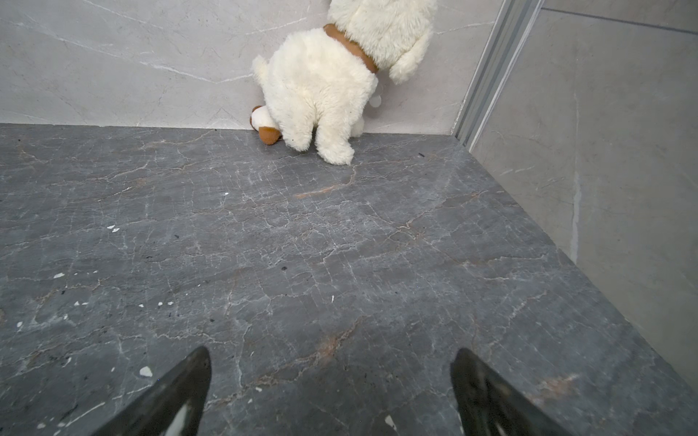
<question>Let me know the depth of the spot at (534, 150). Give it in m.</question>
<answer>~0.366 m</answer>
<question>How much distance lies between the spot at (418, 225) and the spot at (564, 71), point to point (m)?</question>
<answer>~0.285 m</answer>
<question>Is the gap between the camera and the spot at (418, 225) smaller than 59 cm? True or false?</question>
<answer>true</answer>
